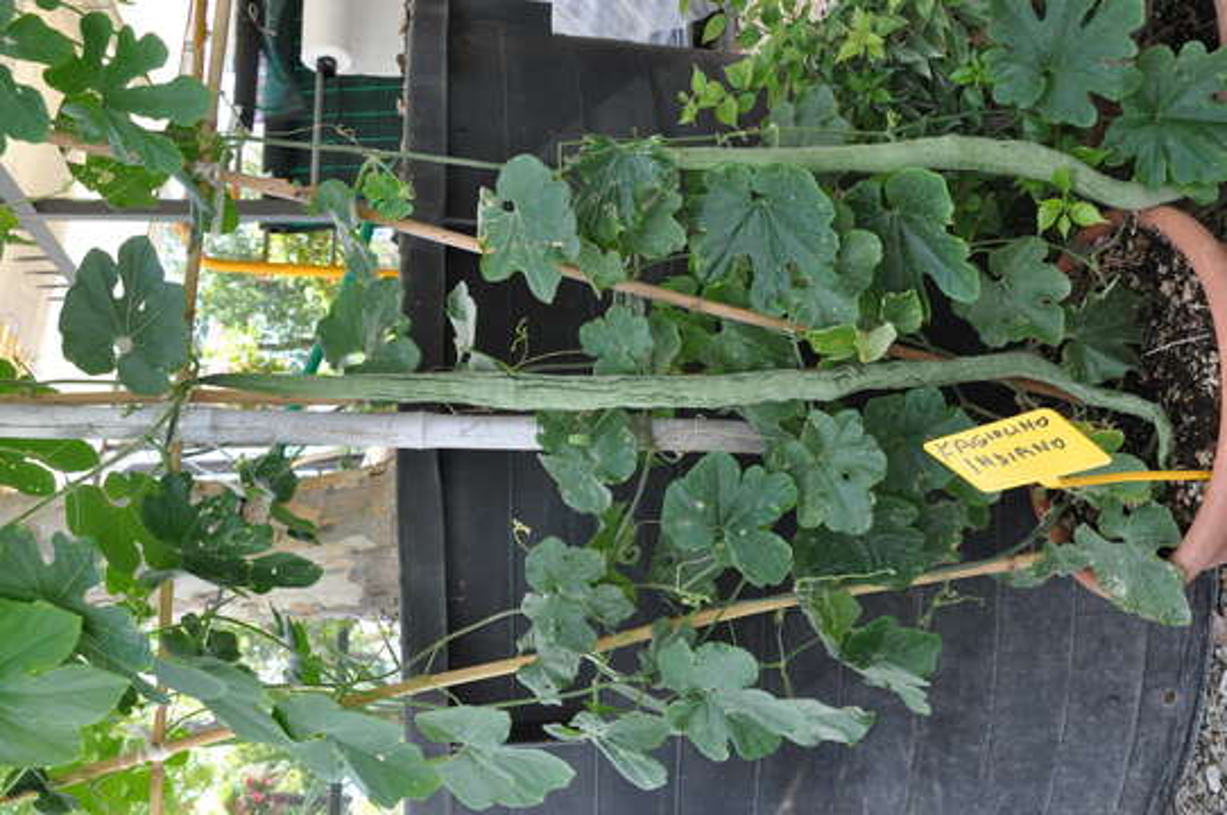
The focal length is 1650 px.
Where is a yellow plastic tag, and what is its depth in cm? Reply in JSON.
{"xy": [1017, 451], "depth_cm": 155.0}
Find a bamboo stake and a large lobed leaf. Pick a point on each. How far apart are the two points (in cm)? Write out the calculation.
Bamboo stake: at (567, 270), depth ~ 165.4 cm
Large lobed leaf: at (743, 705), depth ~ 154.2 cm
Gap in the image plane ~ 44.8 cm
Depth gap = 165.4 - 154.2 = 11.2 cm
Distance = sqrt(gap in the image plane**2 + depth gap**2) = sqrt(44.8**2 + 11.2**2) = 46.2 cm
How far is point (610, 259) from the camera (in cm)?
159.2
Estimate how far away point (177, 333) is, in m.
1.49
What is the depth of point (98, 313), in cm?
150.8
